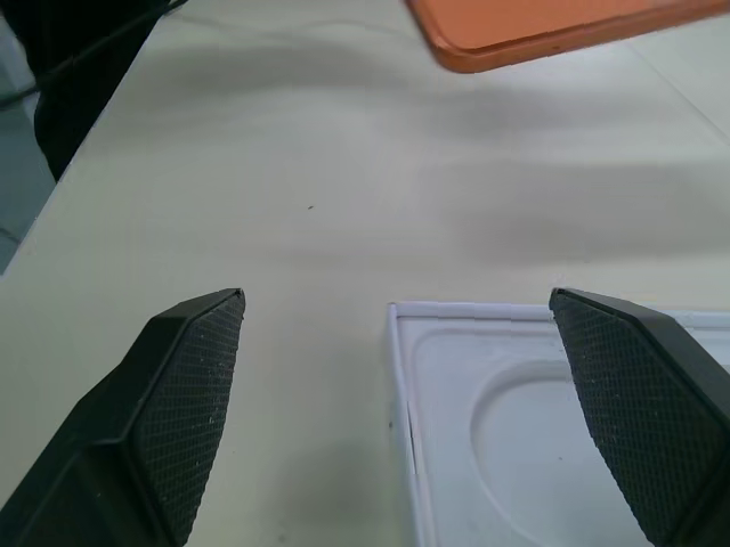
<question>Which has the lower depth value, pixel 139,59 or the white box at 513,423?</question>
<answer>The white box at 513,423.</answer>
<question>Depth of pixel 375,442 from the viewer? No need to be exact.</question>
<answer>~0.14 m.</answer>
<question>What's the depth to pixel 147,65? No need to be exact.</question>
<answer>~0.29 m.</answer>
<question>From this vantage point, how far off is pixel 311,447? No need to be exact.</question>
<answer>~0.13 m.</answer>
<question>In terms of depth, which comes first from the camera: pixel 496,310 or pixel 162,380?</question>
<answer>Pixel 162,380.</answer>
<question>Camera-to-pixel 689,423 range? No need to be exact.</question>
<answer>~0.06 m.</answer>
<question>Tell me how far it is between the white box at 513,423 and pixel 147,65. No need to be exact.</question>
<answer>~0.30 m.</answer>
